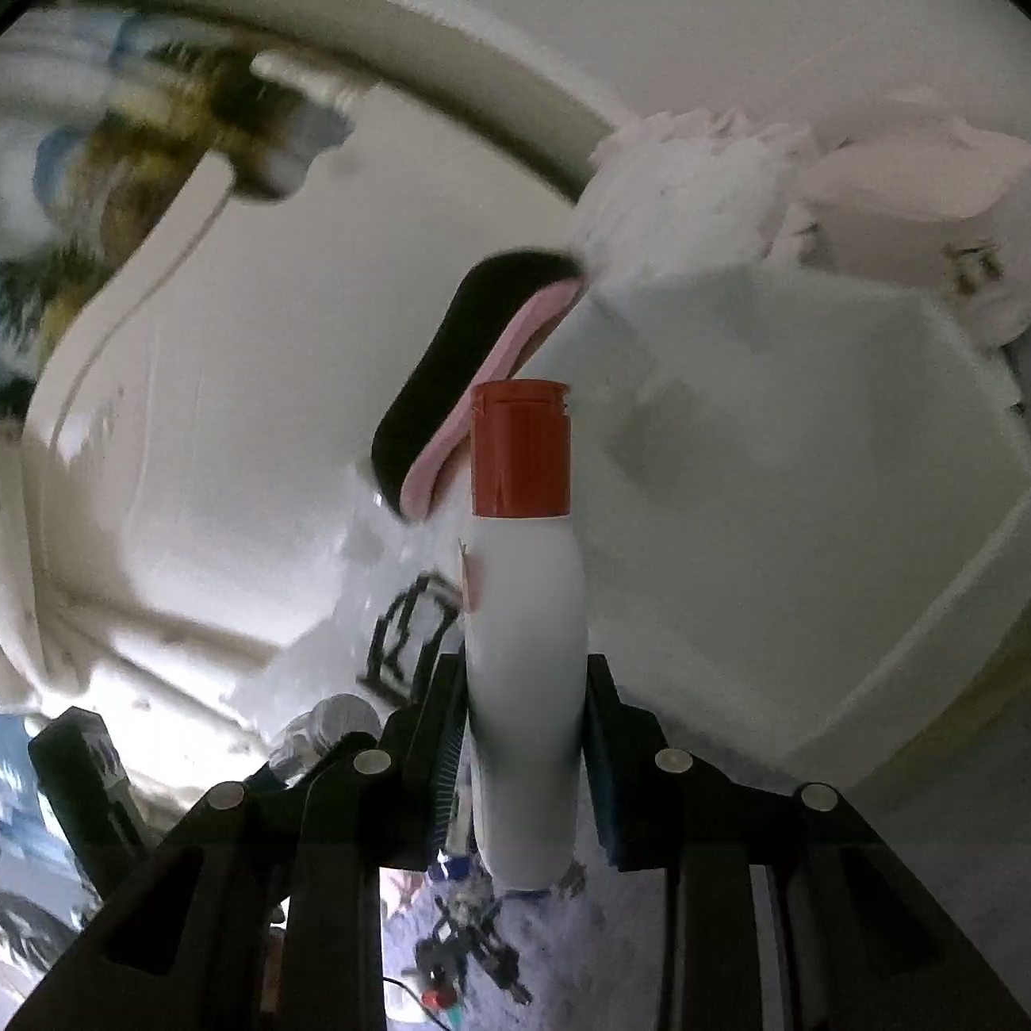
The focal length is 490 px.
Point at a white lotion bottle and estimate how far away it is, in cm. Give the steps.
Position in the image: (519, 553)
Edge pixels: (465, 637), (587, 632)
Apparent size = sqrt((587 - 465)**2 + (637 - 632)**2) = 122 px
Real size ~ 2.5 cm
Depth = focal length * real size / apparent size = 490 * 2.5 / 122 = 10.0 cm
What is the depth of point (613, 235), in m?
0.449
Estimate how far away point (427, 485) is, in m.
0.497
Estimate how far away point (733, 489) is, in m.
0.331
